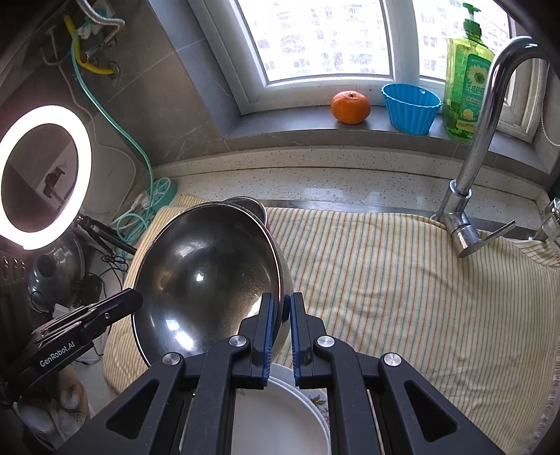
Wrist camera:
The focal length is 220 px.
From the lens, the blue cup at pixel x=410, y=107 is about 25 cm away.
Measured in 3D, the distance from the blue cup at pixel x=410, y=107 to the point at x=135, y=241 is 67 cm.
Of the two, the point at x=235, y=173 and the point at x=226, y=289, the one nearest the camera is the point at x=226, y=289.
Along the camera's viewing axis, the point at x=157, y=272 is 17 cm out.
